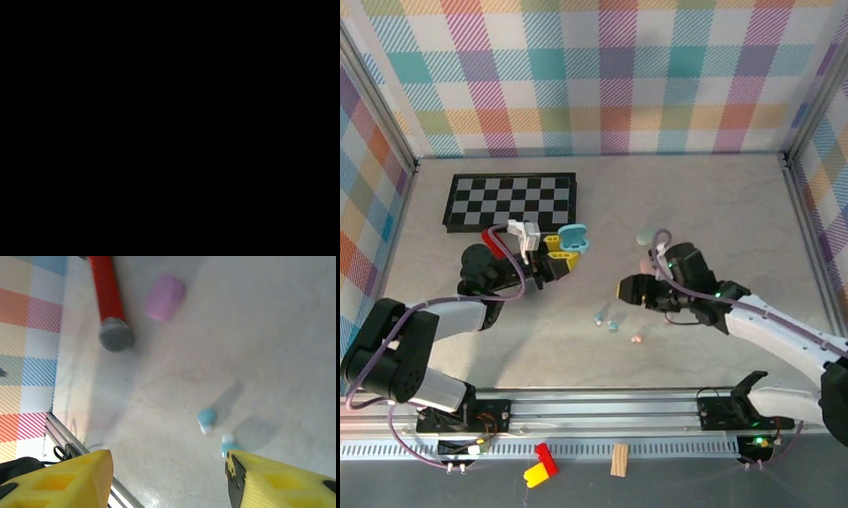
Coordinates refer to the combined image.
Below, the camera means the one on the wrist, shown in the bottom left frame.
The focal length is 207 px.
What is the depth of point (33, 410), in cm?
64.9
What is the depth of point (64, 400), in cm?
55.7
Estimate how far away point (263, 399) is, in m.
0.186
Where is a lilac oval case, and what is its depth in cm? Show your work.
Pixel: (165, 297)
Edge pixels: (153, 319), (177, 277)
Size in the image = sqrt((177 - 153)^2 + (319 - 277)^2) = 48 px
True size: about 5.7 cm
Depth = focal length * true size / size in the image = 207 * 5.7 / 48 = 24.6 cm
